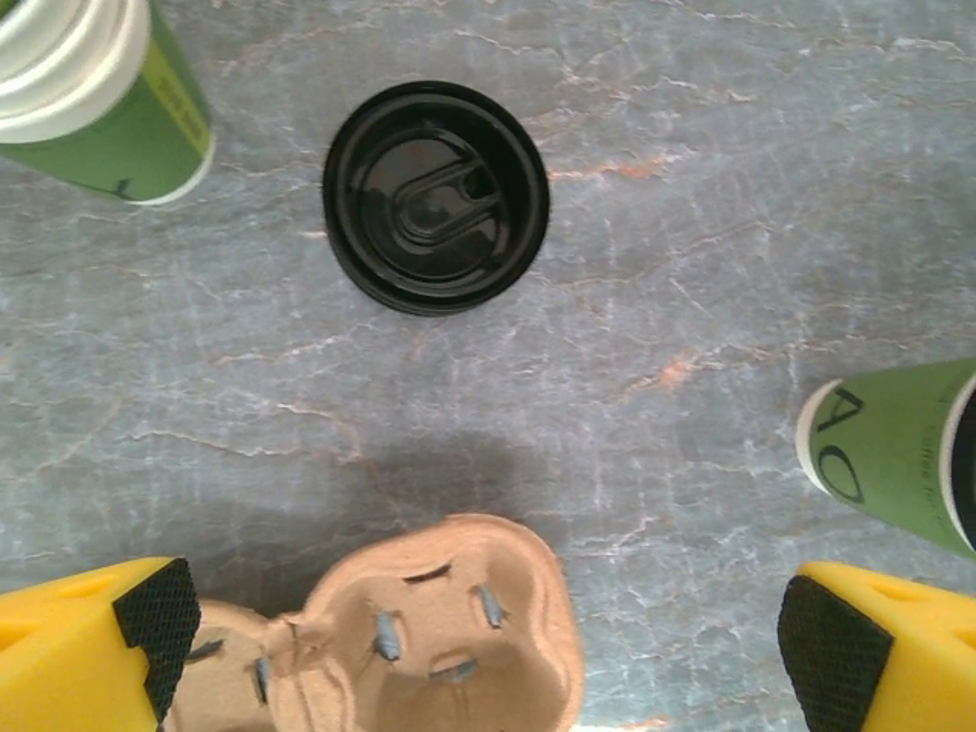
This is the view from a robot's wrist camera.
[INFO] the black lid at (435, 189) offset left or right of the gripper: 0.02m to the left
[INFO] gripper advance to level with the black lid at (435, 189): 0.19m
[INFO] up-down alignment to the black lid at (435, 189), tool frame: 0.03m up
